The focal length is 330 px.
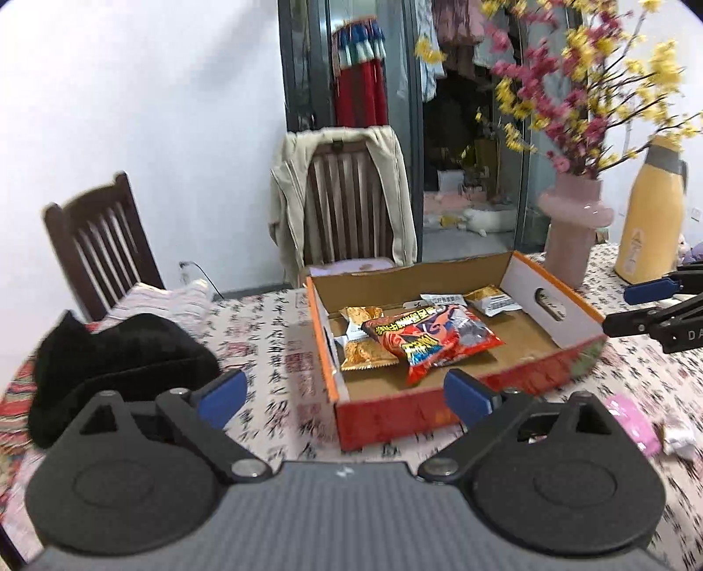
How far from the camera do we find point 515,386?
0.28m

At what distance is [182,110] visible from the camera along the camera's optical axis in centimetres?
130.3

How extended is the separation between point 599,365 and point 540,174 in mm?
2393

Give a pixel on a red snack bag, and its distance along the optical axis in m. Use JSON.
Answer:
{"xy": [433, 336], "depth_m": 0.365}

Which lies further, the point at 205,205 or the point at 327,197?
the point at 205,205

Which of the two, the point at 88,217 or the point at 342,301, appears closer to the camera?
the point at 342,301

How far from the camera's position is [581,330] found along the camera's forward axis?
0.33 m

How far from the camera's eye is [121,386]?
281mm

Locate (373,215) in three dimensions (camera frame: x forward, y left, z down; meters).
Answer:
(1.264, -0.103, -0.296)

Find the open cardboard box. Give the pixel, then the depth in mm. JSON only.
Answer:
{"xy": [553, 307], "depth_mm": 387}

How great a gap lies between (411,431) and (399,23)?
7.180ft

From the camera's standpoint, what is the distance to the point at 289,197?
3.824 ft

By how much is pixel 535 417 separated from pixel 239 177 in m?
1.73

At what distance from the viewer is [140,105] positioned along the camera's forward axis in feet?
3.07

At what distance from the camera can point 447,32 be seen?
2.00m

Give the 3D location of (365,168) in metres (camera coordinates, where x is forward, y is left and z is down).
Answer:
(1.192, -0.072, -0.468)

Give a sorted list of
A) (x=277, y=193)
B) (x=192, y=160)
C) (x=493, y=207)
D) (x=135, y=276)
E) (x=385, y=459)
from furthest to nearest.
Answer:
(x=493, y=207), (x=192, y=160), (x=277, y=193), (x=135, y=276), (x=385, y=459)

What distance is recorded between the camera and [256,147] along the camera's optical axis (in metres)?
1.55

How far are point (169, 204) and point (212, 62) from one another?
77.6 cm

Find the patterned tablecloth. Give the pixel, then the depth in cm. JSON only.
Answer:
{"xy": [273, 351], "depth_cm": 40.9}
